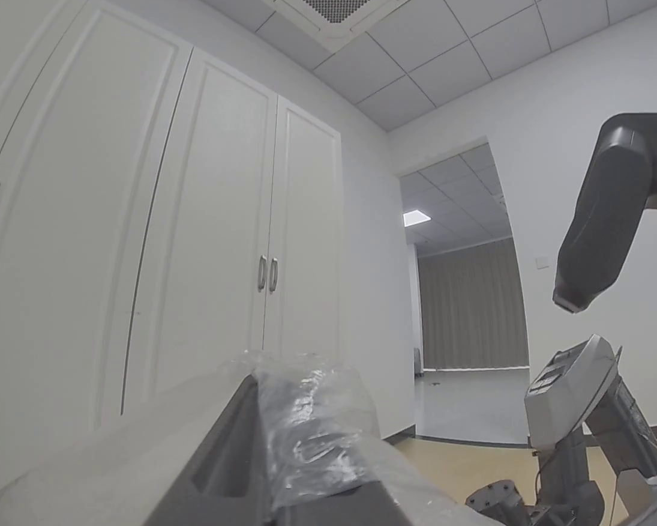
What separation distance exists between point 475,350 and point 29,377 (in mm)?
7202

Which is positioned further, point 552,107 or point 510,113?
point 510,113

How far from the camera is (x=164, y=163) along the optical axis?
0.747 metres

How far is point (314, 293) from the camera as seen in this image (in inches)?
44.28

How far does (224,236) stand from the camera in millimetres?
867

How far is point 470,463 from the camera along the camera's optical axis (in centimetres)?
184.0

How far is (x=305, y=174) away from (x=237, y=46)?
135.7cm

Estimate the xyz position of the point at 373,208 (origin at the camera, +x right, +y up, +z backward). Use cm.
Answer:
(38.8, 46.0, -263.8)

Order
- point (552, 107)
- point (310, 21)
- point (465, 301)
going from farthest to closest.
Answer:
point (465, 301) → point (552, 107) → point (310, 21)

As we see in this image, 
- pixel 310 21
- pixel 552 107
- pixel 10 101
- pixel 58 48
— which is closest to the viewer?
pixel 10 101

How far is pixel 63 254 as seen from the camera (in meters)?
0.532

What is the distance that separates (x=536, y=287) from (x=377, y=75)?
2.093 metres

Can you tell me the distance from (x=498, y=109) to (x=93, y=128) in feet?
9.504

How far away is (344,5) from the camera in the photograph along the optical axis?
1.673 m

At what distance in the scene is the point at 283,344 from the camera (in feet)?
3.226

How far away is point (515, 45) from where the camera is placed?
6.441 ft

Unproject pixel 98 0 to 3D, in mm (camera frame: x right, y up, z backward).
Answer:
(-691, 802, -580)

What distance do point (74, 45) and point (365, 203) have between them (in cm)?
225.1

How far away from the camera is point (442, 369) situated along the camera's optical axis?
22.451 feet

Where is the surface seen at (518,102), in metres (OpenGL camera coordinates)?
(1.644, 1.262, -2.222)

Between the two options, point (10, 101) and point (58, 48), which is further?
point (58, 48)

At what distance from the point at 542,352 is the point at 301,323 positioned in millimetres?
1924
